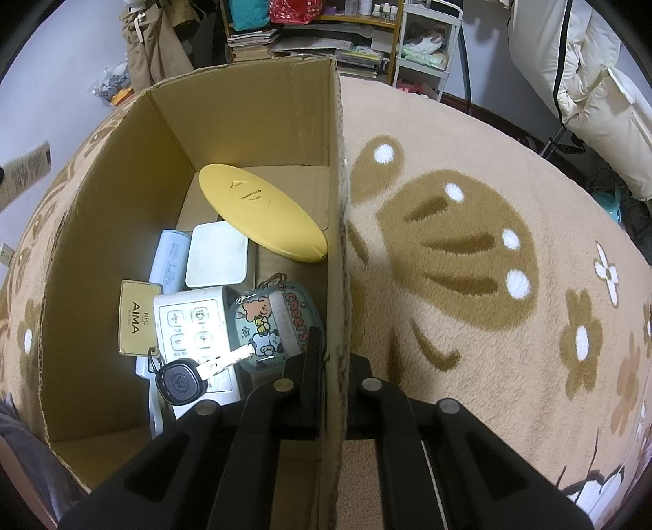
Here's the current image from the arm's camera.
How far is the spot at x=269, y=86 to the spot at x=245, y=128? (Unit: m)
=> 0.047
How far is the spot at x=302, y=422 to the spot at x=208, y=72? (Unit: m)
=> 0.203
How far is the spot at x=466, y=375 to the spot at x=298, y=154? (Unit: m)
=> 0.228
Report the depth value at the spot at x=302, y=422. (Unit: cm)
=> 6.7
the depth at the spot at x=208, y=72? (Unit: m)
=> 0.118
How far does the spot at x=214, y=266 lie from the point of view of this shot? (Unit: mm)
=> 159
